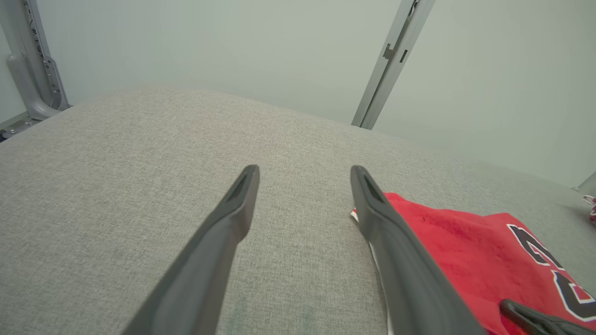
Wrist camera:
The surface at x=542, y=20 or the surface at x=108, y=147, which one's closer? the surface at x=108, y=147
Can you estimate how far the surface at x=381, y=30 is from the surface at x=542, y=20? 43.5 cm
How far is the surface at x=86, y=289 from where the picture was taken? 13.8 cm
Can you estimate how far the surface at x=108, y=147 is from the surface at x=365, y=31? 61.9 cm
